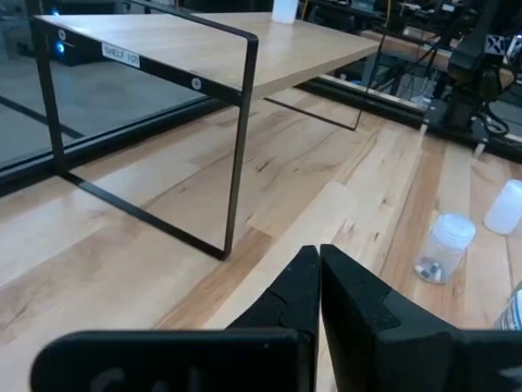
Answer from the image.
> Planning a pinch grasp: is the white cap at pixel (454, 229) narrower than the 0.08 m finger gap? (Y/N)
Y.
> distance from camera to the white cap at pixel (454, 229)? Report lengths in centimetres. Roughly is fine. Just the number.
31
